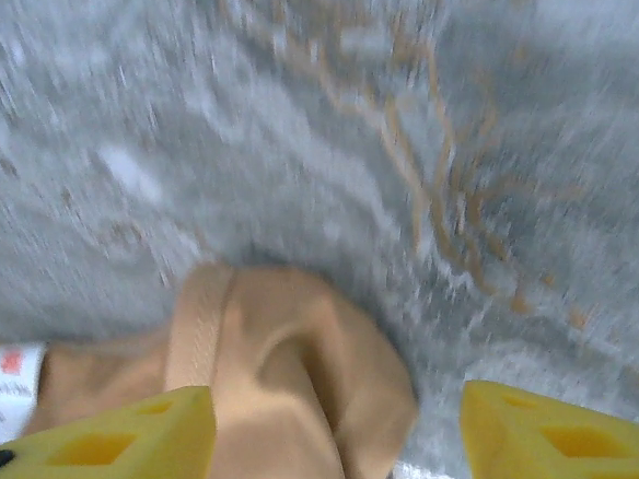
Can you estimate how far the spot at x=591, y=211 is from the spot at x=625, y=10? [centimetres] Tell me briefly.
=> My estimate is 5.1 cm.
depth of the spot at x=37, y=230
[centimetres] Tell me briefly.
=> The depth is 18.0 cm.
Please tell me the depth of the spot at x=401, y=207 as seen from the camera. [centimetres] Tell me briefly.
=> Roughly 12.8 cm.
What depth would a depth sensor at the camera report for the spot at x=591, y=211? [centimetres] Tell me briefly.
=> Its depth is about 11.1 cm.
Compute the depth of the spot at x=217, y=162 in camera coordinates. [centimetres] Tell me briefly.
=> It's 14.8 cm away.
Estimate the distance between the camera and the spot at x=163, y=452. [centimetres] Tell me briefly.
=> 6.6 cm from the camera.
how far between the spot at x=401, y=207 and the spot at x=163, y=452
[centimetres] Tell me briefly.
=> Approximately 9.0 cm.
